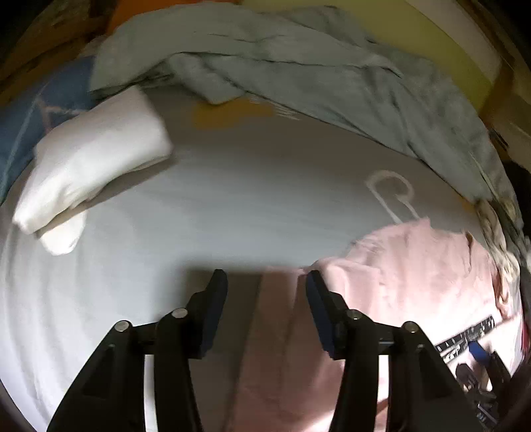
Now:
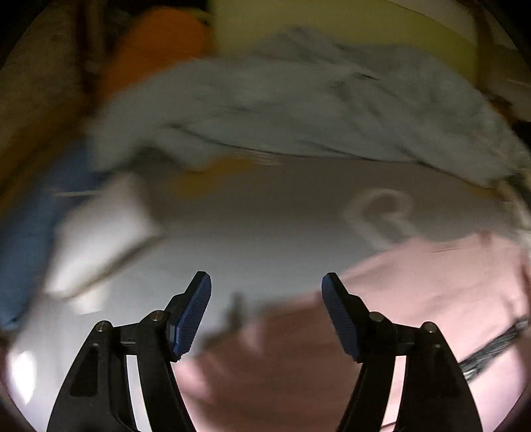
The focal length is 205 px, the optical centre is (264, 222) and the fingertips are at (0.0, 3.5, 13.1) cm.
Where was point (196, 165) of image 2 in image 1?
[214, 99]
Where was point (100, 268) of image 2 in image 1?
[86, 191]
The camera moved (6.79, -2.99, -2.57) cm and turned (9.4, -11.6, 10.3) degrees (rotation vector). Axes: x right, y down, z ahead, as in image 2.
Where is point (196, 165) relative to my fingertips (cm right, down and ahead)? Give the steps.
Match in image 1: (214, 99)
Lens distortion: too large to triangulate
Depth ≈ 32.5 cm
Right of the camera ≈ -11.5 cm
Down from the camera ≈ -9.6 cm
From the fingertips = (right, down, depth) − fingertips = (-11.5, -9.6, 32.5) − (0.0, 3.5, 13.1) = (-11.5, -13.1, 19.4) cm
Between the fingers? no
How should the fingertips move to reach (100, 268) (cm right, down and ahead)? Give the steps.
Match in image 1: (86, 191)
Lens distortion: too large to triangulate
Depth ≈ 16.3 cm
Right of the camera ≈ -17.6 cm
Down from the camera ≈ 4.9 cm
From the fingertips = (right, down, depth) − fingertips = (-17.6, 4.9, 16.3) − (0.0, 3.5, 13.1) = (-17.6, 1.4, 3.2) cm
Between the fingers? no
